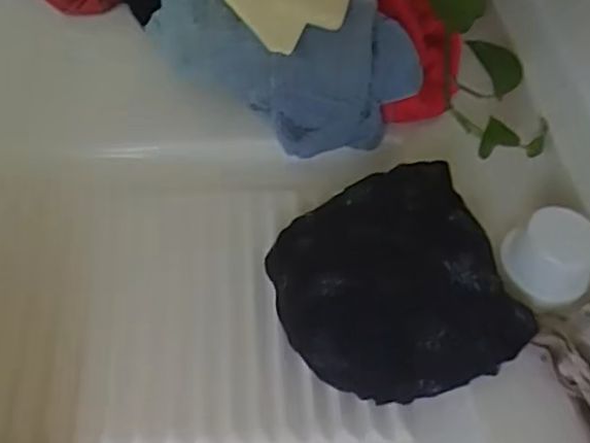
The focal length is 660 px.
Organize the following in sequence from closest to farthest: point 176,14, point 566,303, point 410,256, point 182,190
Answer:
point 410,256
point 566,303
point 182,190
point 176,14

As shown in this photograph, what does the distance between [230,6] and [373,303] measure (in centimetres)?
27.1

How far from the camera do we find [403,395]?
388mm

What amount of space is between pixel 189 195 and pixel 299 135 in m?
0.097

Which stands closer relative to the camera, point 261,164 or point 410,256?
point 410,256

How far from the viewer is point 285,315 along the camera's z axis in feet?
1.334

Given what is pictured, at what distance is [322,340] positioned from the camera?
38.0 centimetres

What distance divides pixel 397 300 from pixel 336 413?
83 millimetres

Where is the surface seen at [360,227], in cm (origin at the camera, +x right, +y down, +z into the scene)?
(3.8, 0.3, 38.5)

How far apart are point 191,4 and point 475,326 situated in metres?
0.338

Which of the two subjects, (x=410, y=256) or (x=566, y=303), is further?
(x=566, y=303)

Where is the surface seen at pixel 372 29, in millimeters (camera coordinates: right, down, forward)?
(59, -147, 509)

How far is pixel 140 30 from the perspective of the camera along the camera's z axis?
0.594 m

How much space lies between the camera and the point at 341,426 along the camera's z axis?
39.3 centimetres

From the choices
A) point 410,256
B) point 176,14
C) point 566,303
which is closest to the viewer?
point 410,256

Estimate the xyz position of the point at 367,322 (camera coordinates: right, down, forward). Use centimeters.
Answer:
(4.0, 5.6, 36.9)

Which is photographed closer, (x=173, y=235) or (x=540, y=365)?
(x=540, y=365)

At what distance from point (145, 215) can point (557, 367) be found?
0.312 metres

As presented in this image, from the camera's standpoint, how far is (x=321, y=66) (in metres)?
0.505

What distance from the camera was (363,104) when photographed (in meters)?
0.515

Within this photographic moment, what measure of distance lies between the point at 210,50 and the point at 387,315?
0.904 feet

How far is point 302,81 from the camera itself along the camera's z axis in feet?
1.661

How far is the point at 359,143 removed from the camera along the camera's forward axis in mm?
521
